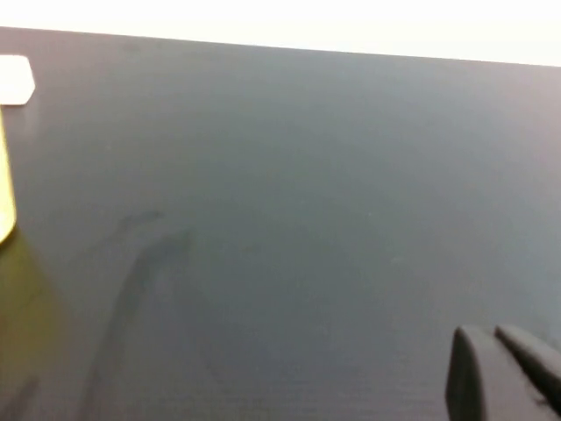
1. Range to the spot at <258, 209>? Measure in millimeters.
It's roughly 295 millimeters from the lens.
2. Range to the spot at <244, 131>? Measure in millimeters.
It's roughly 358 millimeters from the lens.
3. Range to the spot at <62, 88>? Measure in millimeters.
It's roughly 380 millimeters from the lens.
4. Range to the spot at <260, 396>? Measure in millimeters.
It's roughly 207 millimeters from the lens.
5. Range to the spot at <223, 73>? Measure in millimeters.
It's roughly 424 millimeters from the lens.
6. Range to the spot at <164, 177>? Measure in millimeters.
It's roughly 309 millimeters from the lens.
